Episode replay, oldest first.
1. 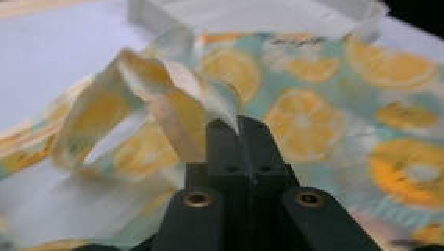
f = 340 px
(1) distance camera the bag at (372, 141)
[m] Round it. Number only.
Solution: 0.20
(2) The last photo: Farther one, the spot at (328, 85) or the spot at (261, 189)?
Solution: spot at (328, 85)
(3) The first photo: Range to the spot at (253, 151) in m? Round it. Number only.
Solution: 0.09
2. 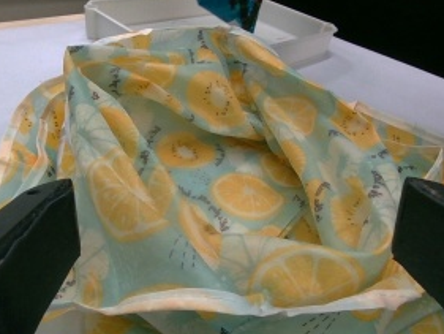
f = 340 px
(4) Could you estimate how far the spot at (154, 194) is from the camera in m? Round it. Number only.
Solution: 0.16
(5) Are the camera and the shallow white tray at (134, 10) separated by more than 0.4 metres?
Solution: yes
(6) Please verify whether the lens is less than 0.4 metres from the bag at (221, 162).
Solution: yes
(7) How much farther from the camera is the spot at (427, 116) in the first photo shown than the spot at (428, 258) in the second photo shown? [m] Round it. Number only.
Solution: 0.12
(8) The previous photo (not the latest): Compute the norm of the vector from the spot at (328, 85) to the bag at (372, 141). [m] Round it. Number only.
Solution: 0.05
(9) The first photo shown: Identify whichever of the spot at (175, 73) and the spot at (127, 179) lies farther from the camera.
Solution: spot at (127, 179)
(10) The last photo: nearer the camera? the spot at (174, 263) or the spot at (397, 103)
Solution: spot at (174, 263)
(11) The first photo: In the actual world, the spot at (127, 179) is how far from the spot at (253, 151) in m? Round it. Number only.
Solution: 0.14
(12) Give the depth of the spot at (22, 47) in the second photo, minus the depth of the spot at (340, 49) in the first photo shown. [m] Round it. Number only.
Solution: 0.14
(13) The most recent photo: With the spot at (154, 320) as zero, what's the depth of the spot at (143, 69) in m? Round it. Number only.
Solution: 0.11
